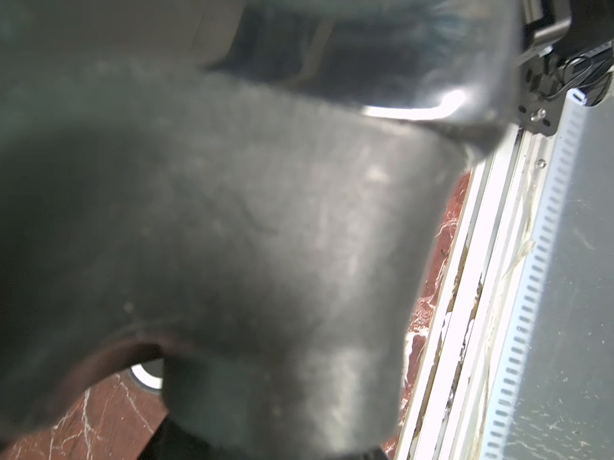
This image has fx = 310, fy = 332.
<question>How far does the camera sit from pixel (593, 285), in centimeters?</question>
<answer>42.7</answer>
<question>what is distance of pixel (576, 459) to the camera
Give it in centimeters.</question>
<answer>40.9</answer>
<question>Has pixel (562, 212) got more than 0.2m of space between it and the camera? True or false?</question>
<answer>True</answer>
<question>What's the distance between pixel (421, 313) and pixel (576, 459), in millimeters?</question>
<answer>272</answer>
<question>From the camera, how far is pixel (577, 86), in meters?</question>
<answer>0.399</answer>
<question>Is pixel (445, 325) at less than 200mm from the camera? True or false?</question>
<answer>False</answer>
